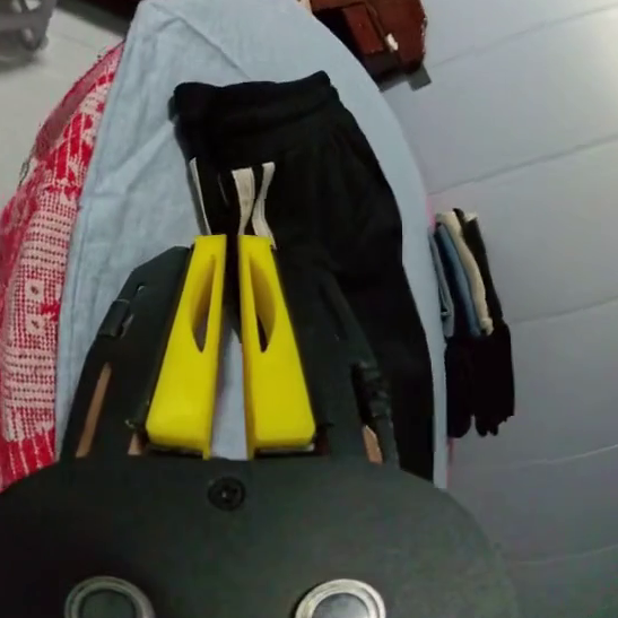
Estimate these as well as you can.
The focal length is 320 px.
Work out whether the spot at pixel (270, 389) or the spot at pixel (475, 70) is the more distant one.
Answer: spot at pixel (475, 70)
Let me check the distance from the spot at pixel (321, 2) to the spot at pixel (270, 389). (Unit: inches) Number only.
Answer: 60.8
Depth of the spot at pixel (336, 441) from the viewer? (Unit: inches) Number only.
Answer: 2.7
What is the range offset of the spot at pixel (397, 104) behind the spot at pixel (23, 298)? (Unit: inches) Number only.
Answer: 42.6
